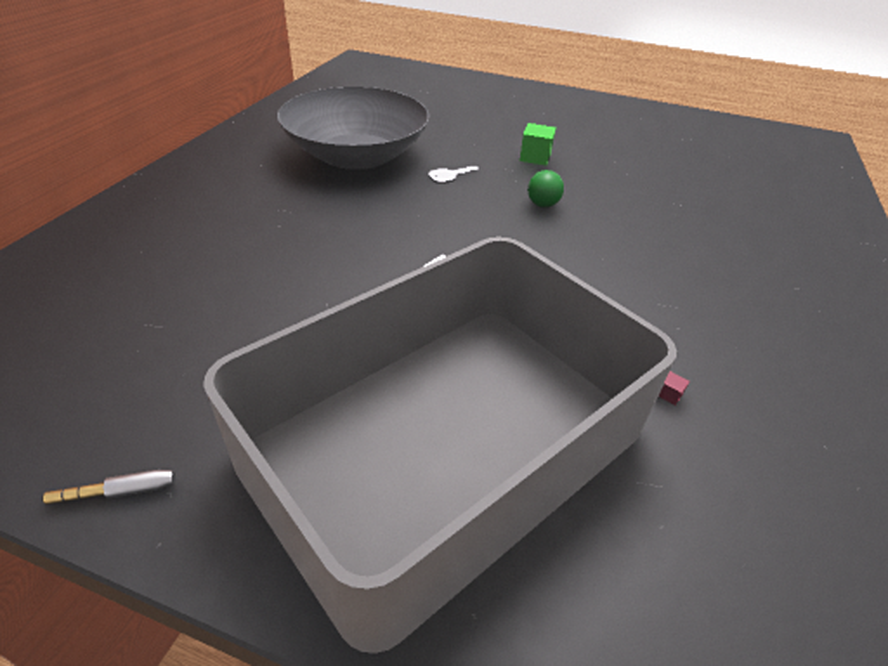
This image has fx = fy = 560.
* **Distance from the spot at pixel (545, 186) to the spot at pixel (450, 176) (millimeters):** 109
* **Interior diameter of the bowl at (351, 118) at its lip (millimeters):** 154
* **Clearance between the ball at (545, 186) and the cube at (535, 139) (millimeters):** 70
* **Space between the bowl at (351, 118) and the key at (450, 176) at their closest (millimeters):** 33
